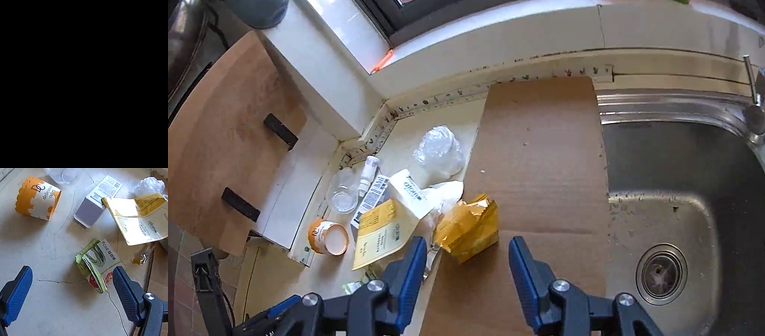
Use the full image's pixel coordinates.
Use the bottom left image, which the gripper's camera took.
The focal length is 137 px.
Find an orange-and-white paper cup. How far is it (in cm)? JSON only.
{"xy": [37, 199], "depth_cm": 17.0}
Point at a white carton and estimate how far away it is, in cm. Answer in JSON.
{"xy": [97, 204], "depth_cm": 19.8}
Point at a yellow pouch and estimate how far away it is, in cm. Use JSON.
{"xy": [142, 216], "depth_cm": 19.4}
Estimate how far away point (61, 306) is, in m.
0.161
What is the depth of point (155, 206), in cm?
18.4
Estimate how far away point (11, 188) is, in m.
0.231
